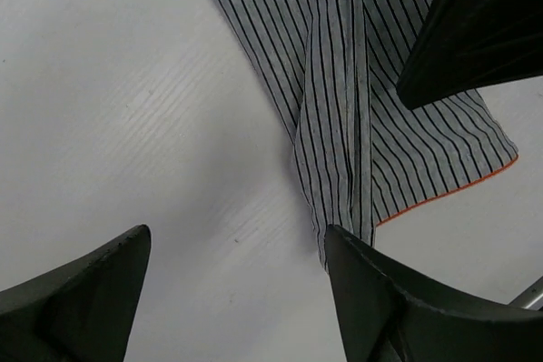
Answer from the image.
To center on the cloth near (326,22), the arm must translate right.
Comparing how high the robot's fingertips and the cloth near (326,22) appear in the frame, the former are lower.
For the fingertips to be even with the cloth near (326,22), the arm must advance 11.7 cm.
